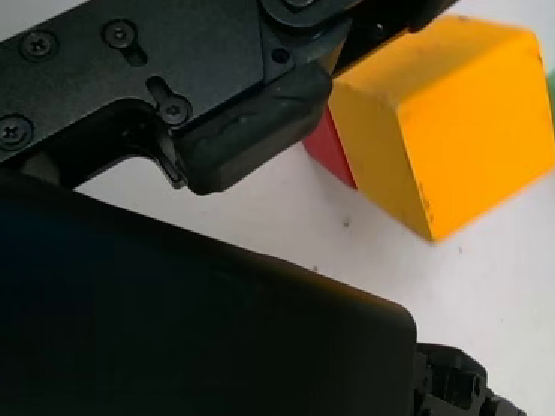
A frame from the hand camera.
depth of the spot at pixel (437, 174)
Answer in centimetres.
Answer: Close to 15.4 cm.
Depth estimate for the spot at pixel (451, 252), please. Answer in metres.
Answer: 0.300 m or so.
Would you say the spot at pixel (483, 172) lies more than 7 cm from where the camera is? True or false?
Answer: True
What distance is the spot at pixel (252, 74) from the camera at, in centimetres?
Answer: 8.3 cm, roughly.
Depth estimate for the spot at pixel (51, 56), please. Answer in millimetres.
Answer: That's 77 mm.
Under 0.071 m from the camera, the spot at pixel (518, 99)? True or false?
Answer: False
